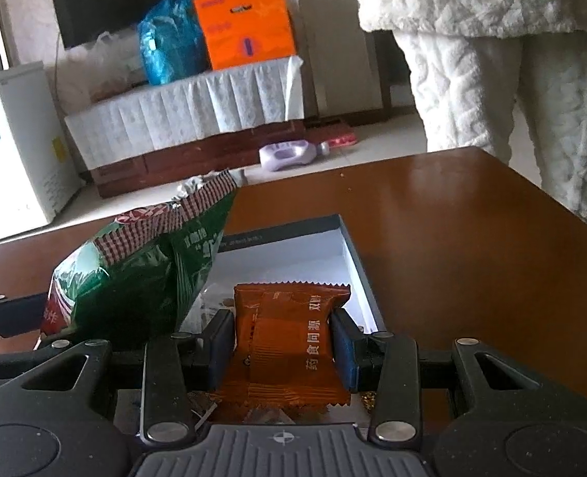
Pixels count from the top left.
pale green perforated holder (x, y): No pale green perforated holder visible.
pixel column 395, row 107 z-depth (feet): 7.6
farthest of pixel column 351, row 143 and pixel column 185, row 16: pixel column 351, row 143
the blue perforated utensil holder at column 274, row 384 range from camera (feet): Not in this picture.
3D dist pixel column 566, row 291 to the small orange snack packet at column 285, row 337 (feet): 0.8
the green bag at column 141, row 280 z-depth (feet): 0.4
